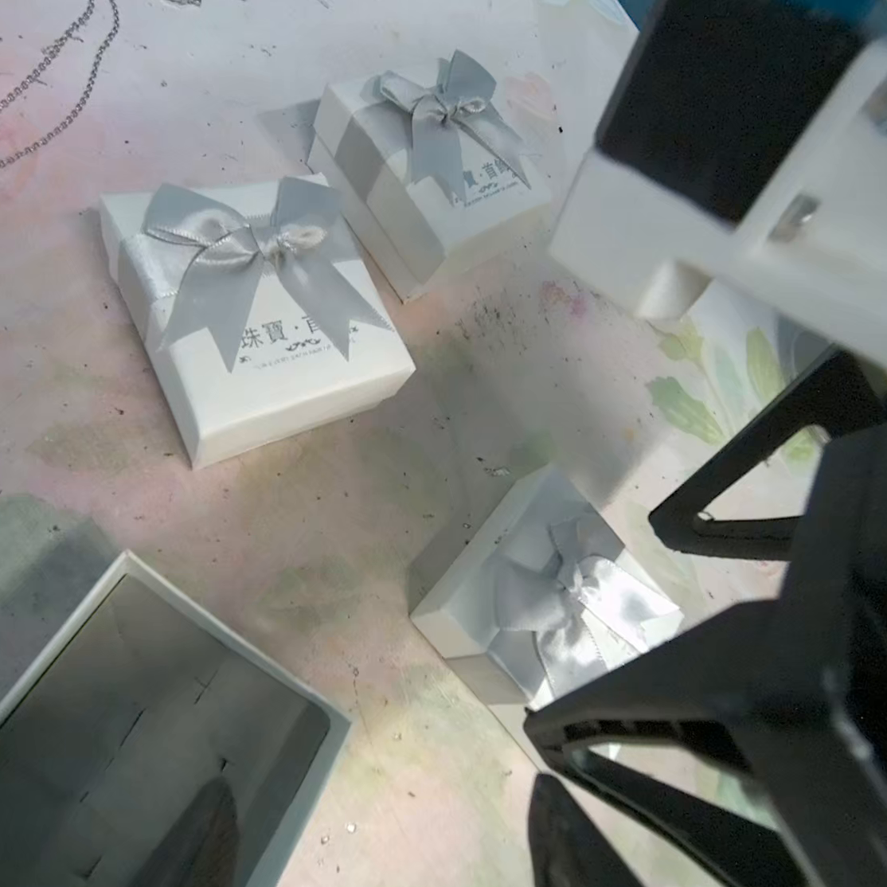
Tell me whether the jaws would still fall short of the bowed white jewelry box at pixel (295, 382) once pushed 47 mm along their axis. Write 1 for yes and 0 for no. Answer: 1
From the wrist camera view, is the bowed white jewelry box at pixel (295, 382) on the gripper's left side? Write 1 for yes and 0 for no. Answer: 1
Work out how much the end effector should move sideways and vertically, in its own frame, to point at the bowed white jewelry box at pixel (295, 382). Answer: left by 24 mm, then up by 42 mm
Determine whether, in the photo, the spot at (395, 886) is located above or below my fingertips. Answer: below
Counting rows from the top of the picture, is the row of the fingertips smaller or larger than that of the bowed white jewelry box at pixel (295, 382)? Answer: larger
